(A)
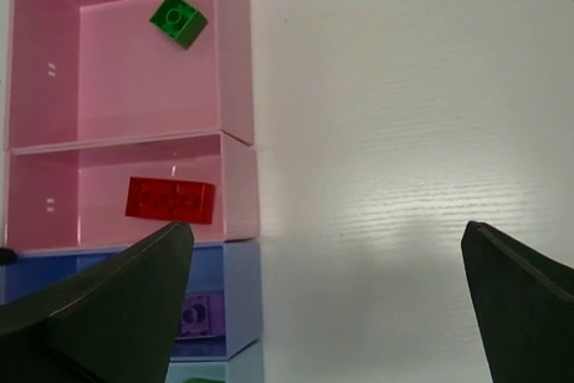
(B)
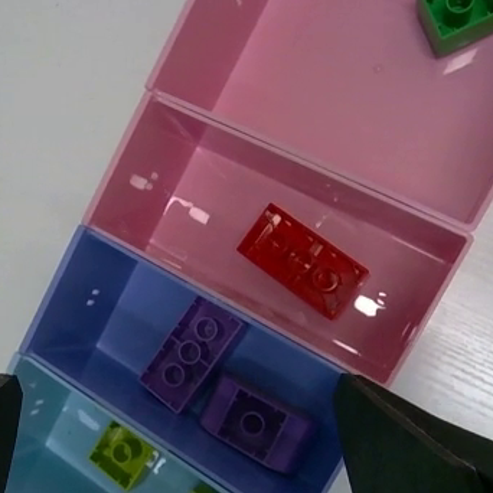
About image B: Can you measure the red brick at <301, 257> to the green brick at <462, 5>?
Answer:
It's about 15.1 centimetres.
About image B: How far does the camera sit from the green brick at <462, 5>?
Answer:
28.7 centimetres, roughly.
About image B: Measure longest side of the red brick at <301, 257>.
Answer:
About 6.6 centimetres.
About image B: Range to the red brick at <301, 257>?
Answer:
That's 30.2 centimetres.
